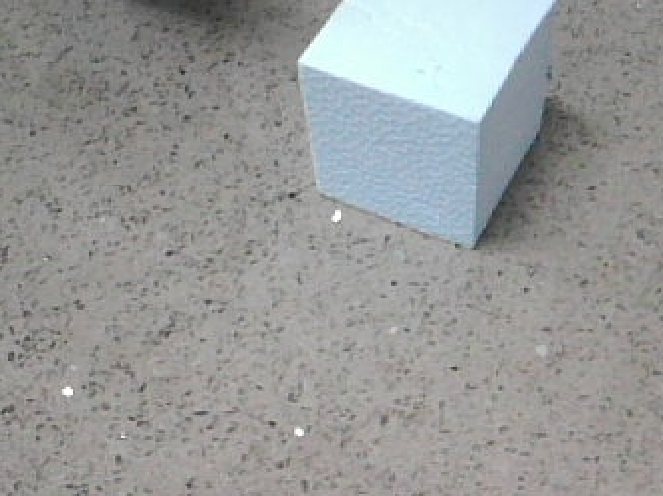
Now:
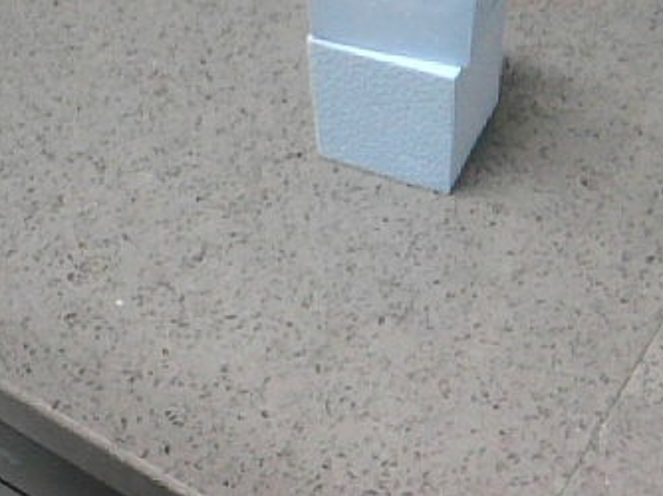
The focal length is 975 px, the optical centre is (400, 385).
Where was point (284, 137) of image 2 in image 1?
[276, 172]
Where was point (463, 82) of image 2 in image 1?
[490, 125]
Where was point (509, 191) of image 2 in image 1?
[547, 245]
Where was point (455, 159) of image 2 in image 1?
[481, 210]
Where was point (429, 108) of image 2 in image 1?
[448, 153]
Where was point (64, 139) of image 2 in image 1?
[12, 174]
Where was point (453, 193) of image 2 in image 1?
[478, 247]
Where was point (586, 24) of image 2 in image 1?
[648, 22]
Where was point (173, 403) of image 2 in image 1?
out of view
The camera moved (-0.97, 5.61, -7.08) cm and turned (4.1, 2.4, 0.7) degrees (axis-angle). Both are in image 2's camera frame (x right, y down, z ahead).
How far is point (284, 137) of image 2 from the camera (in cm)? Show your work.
Match in image 1: (276, 172)
Lens distortion: small
Corrected for the turn = (276, 172) rotated by (-4.1, -2.4, -0.7) degrees = (234, 245)
Disparity in y = 245 - 137 = 108 px
Pixels from centre = 245 - 385 = -140 px
Depth = (focal length * move down - pixels from centre * move ahead) / disparity = (975 * 5.61 - (-140) * (-7.08)) / 108 = (5469.75 - 991.2) / 108 = 4478.55 / 108 = 41.5 cm
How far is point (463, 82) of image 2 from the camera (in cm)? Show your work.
Match in image 1: (490, 125)
Lens distortion: small
Corrected for the turn = (490, 125) rotated by (-4.1, -2.4, -0.7) degrees = (445, 198)
Disparity in y = 198 - 82 = 116 px
Pixels from centre = 198 - 385 = -187 px
Depth = (focal length * move down - pixels from centre * move ahead) / disparity = (975 * 5.61 - (-187) * (-7.08)) / 116 = (5469.75 - 1323.96) / 116 = 4145.79 / 116 = 35.7 cm
